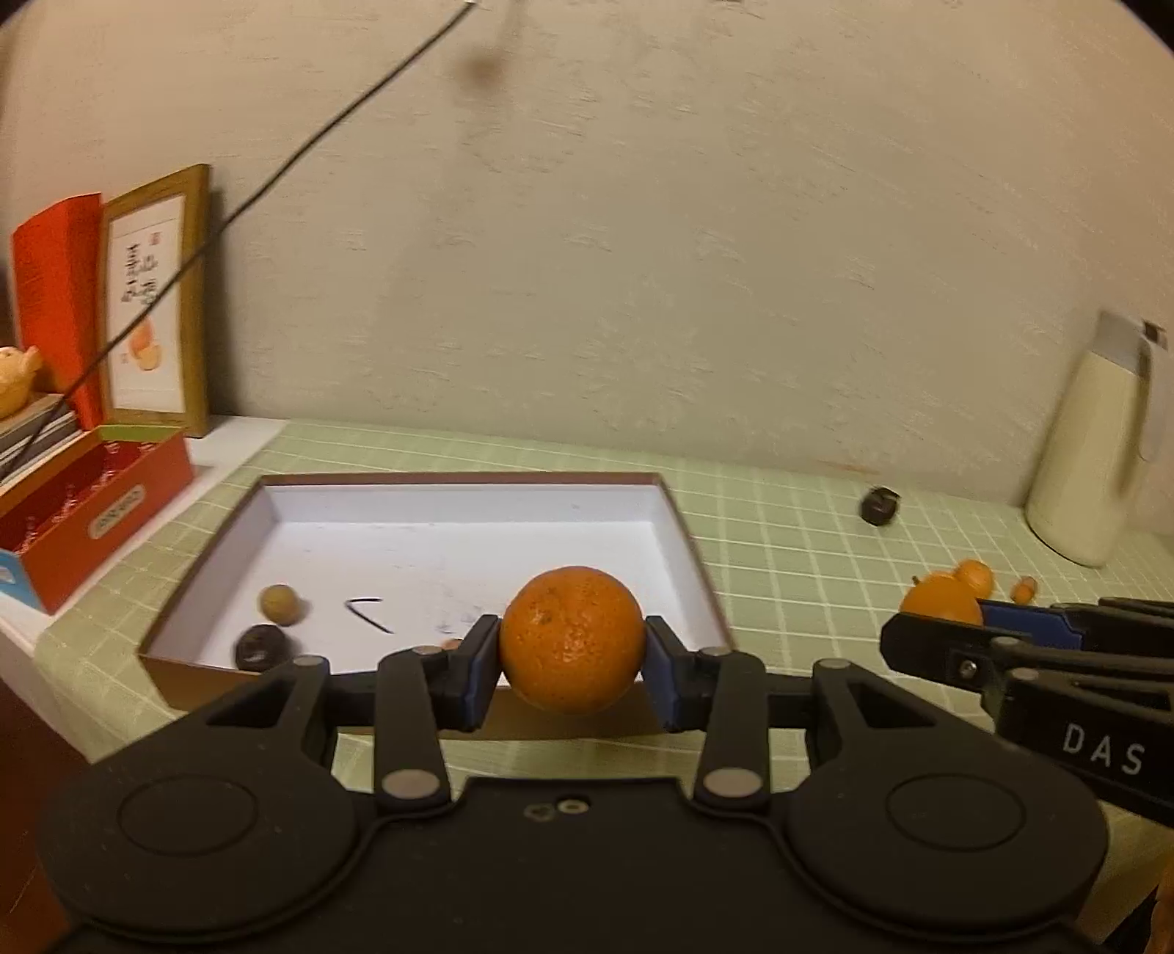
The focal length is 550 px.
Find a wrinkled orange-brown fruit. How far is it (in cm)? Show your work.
Location: (572, 627)
Edges: (571, 566), (571, 714)
Size in the image = 714 - 566 = 148 px
Actual size ≈ 3.9 cm
Distance = focal length * actual size / size in the image = 550 * 3.9 / 148 = 14.5 cm
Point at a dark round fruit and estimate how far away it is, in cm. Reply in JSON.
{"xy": [263, 647], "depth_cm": 27.1}
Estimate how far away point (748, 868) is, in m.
0.047
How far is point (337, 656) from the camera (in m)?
0.297
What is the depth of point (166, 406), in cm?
55.8
